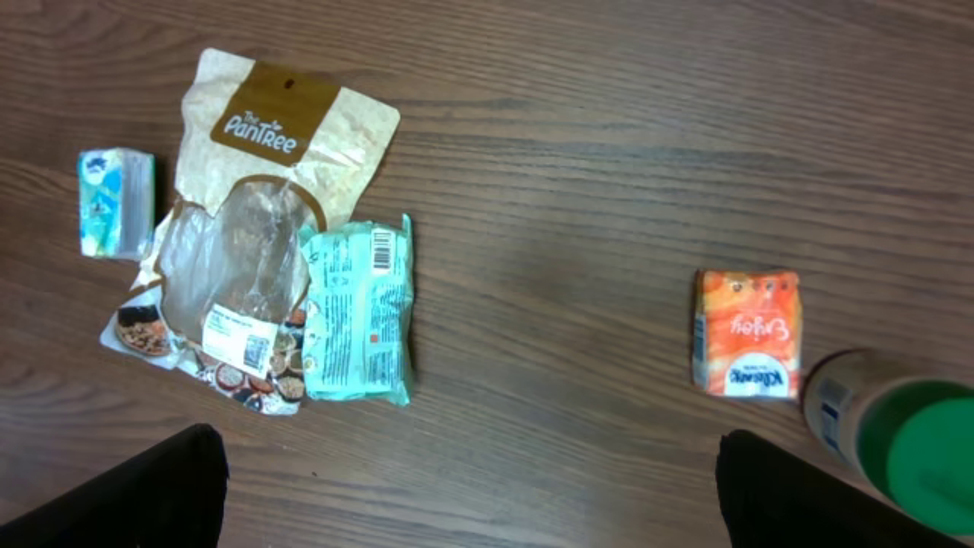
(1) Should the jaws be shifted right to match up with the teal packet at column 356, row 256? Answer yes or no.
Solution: No
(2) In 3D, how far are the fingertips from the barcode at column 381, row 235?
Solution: 0.245 metres
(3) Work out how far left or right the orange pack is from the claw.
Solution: Right by 0.151 metres
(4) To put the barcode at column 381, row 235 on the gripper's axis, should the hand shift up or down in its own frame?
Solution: Down
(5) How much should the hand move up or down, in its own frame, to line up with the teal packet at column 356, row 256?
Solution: Down by 0.054 metres
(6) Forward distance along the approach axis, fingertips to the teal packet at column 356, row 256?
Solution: 0.225 metres
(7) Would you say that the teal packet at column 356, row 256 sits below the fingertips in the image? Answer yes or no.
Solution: No
